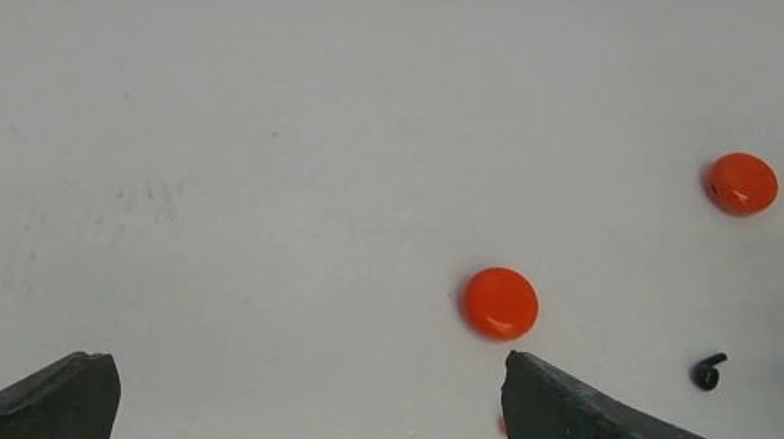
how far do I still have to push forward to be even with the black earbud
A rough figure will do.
Approx. 16 centimetres.
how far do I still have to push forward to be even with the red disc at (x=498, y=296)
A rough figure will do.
Approx. 19 centimetres.
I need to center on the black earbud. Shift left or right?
Right.
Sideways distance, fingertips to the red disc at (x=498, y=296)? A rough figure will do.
12 centimetres to the right.
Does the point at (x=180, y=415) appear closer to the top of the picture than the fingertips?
No.
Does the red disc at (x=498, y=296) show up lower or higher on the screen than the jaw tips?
Higher.
